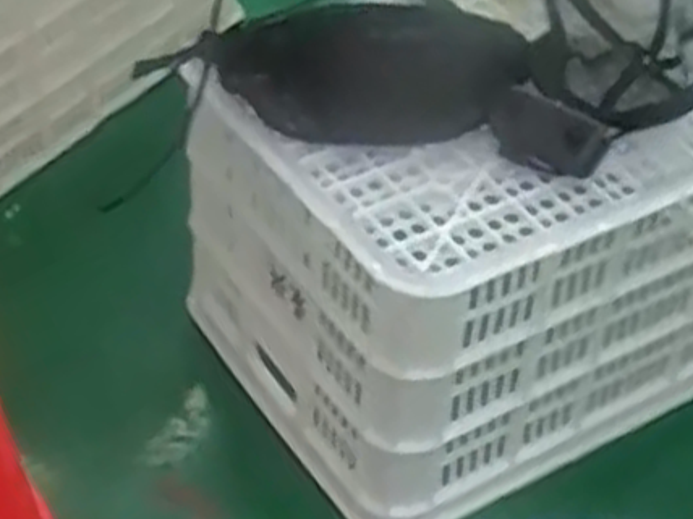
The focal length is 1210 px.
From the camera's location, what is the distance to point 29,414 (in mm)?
1445

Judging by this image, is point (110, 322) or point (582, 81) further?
point (110, 322)

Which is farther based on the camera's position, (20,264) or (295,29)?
(20,264)

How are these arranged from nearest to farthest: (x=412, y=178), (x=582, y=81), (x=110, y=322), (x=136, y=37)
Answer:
(x=412, y=178) → (x=582, y=81) → (x=110, y=322) → (x=136, y=37)

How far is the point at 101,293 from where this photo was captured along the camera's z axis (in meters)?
1.514

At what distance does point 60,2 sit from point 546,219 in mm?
785

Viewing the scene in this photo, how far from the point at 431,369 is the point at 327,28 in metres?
0.370

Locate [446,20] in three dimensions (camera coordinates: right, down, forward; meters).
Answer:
(0.098, -0.235, 1.193)

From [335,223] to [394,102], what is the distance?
8.62 inches

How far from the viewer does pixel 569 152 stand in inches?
41.54

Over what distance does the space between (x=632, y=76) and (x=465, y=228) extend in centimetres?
31.1

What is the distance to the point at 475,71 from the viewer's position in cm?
119.4

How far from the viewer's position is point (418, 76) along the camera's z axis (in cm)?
119.6

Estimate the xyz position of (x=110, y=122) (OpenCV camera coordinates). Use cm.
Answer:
(-31.7, -18.5, 163.9)

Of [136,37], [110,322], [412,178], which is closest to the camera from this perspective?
[412,178]

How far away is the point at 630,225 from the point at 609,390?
0.235 m

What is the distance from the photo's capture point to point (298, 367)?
1.175m

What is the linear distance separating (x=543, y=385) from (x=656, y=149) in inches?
9.71

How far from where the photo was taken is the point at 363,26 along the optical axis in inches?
46.86

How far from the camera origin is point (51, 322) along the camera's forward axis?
149.2 centimetres

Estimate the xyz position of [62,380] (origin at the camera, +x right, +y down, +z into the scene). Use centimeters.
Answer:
(-34.2, 14.6, 145.5)

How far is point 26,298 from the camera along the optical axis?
152.1 centimetres

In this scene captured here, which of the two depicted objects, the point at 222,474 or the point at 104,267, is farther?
the point at 104,267
